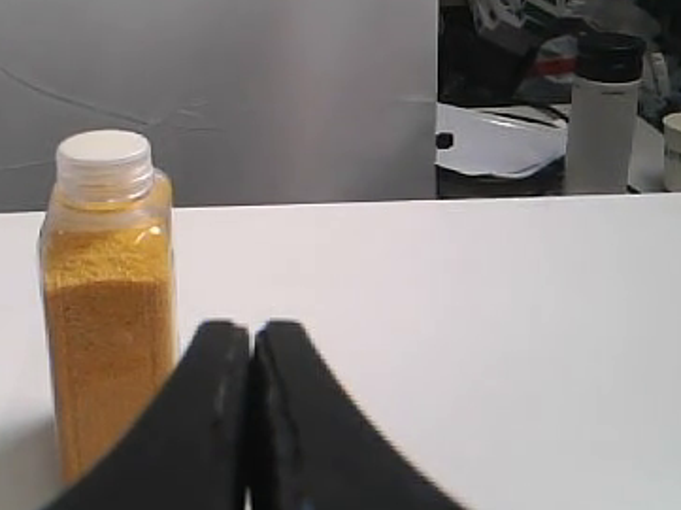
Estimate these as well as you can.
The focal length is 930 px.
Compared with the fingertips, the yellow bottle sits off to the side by 52 mm left.
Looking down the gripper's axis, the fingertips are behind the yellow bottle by 232 mm.
